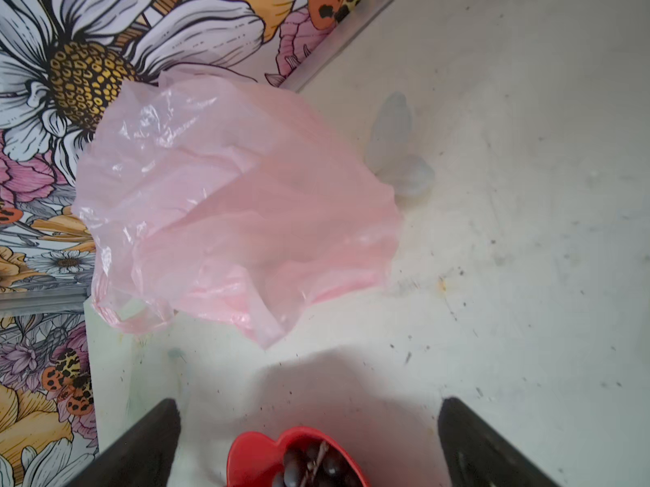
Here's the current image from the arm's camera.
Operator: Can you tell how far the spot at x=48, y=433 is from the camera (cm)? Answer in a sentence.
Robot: The spot at x=48, y=433 is at a depth of 54.6 cm.
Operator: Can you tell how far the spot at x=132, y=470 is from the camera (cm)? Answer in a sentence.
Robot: The spot at x=132, y=470 is at a depth of 6.2 cm.
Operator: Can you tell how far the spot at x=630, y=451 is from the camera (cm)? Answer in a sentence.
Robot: The spot at x=630, y=451 is at a depth of 15.2 cm.
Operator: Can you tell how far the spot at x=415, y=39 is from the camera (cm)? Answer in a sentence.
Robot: The spot at x=415, y=39 is at a depth of 22.7 cm.
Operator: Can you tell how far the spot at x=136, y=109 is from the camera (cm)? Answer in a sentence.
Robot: The spot at x=136, y=109 is at a depth of 19.4 cm.
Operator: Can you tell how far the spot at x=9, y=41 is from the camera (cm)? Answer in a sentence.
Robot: The spot at x=9, y=41 is at a depth of 20.2 cm.
